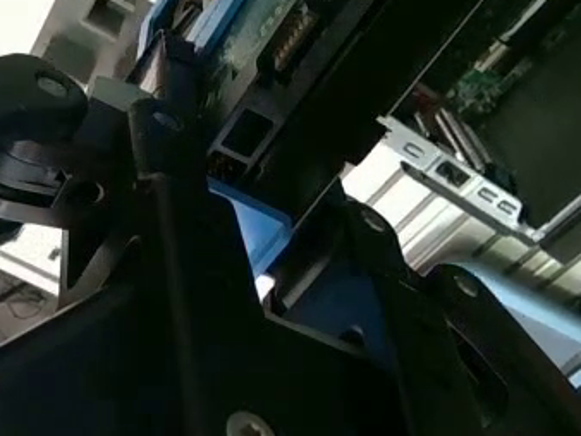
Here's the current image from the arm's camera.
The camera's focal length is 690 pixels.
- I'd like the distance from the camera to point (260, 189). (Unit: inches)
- 5 in
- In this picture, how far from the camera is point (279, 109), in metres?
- 0.12 m
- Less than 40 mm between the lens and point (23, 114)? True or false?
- false
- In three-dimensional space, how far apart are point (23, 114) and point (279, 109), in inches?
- 2 in
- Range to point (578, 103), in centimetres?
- 46 cm
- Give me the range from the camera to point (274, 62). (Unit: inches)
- 5 in
